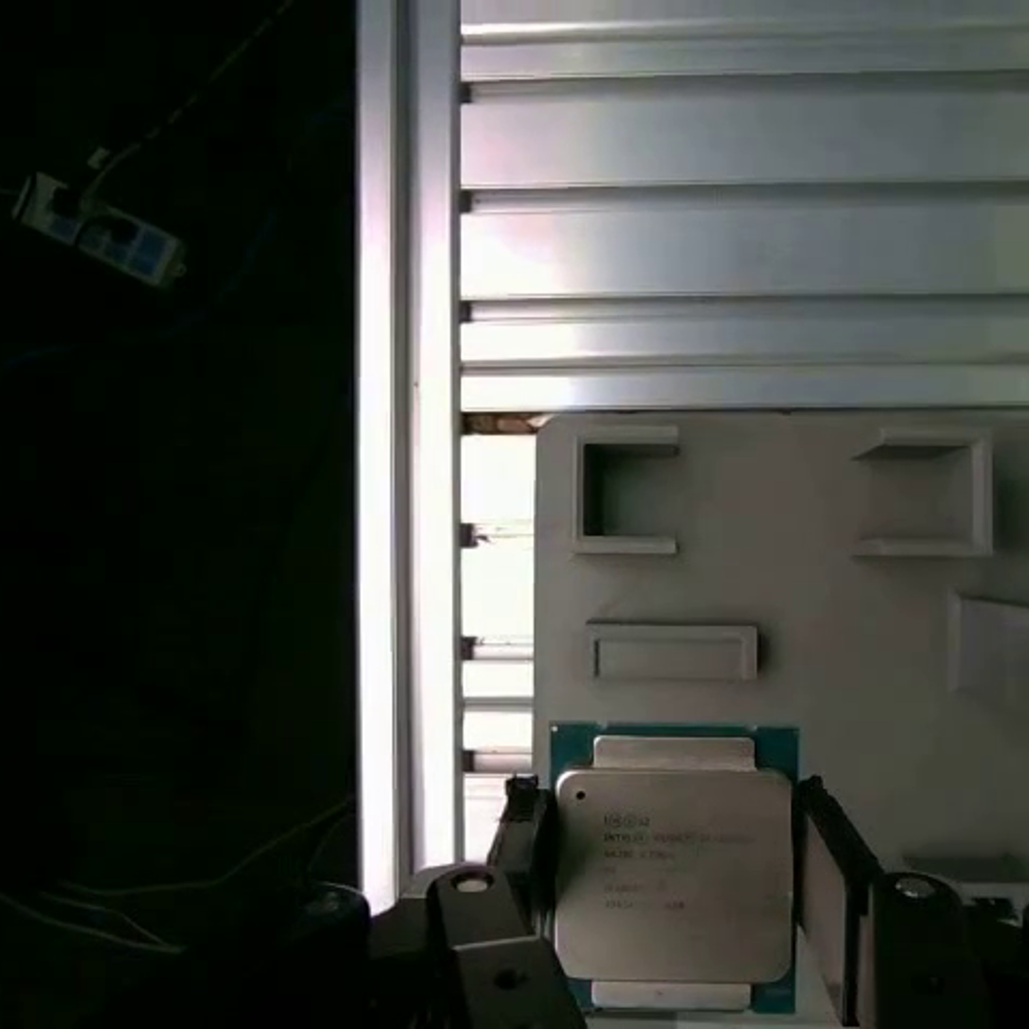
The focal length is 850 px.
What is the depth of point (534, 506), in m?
0.299
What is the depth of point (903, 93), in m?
0.297
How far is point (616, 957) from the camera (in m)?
0.150
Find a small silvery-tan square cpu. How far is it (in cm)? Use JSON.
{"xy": [674, 873], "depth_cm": 15.0}
